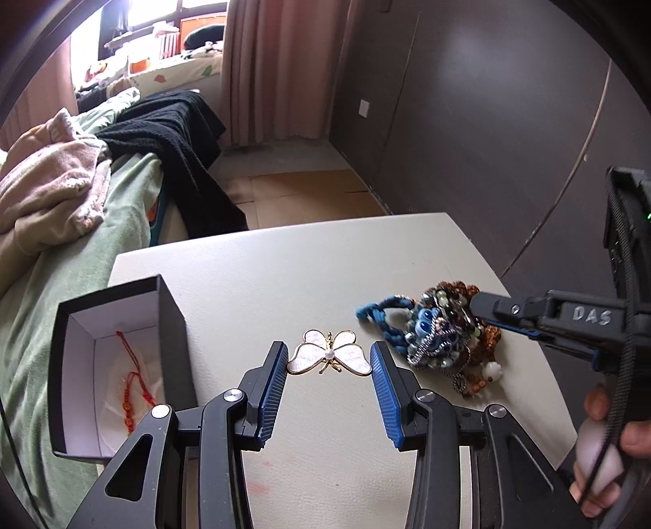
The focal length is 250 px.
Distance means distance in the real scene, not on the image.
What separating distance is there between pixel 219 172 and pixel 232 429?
135.1 centimetres

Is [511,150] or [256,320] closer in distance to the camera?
[256,320]

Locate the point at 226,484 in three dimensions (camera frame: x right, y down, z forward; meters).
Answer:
(-0.024, 0.048, 0.042)

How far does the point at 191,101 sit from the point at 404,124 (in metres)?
0.838

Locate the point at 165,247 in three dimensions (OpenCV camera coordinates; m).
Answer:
(-0.172, -0.039, 0.226)

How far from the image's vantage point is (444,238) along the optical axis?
0.939 feet

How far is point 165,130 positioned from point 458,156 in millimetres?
814

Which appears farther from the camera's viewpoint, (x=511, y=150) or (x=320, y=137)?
(x=320, y=137)

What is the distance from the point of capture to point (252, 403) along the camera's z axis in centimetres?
7.7

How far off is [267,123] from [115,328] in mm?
1463

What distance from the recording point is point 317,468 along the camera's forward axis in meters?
0.130

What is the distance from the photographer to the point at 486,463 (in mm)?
48

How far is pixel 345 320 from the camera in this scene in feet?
0.667

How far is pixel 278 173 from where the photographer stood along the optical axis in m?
1.166

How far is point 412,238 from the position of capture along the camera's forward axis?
27.7cm

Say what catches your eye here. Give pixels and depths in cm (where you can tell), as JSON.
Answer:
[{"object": "pink blanket", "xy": [53, 183]}, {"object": "dark wall", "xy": [488, 122], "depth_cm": 46.5}, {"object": "black cloth", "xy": [175, 147], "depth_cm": 45.0}, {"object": "red cord bracelet", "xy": [132, 387]}, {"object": "open black box", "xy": [114, 365]}, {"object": "white table", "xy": [285, 277], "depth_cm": 22.3}]

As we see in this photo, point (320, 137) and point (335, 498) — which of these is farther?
point (320, 137)

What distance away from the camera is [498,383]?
0.580 ft
